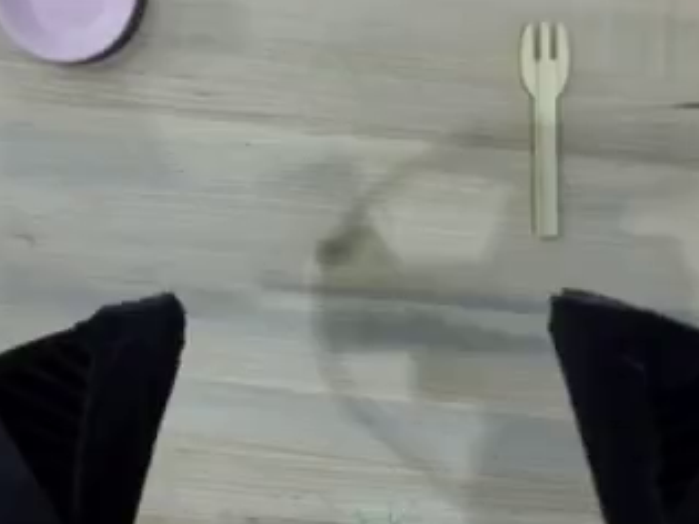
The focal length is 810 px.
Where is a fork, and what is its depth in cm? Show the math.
Position in the image: (545, 63)
Endpoints: (545, 23), (545, 237)
Apparent span = 237 - 23 = 214 px
Physical span ~ 11.4 cm
Distance = focal length * physical span / apparent span = 810 * 11.4 / 214 = 43.1 cm
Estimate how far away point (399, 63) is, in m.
0.435
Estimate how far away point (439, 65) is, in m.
0.434
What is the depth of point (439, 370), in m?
0.451
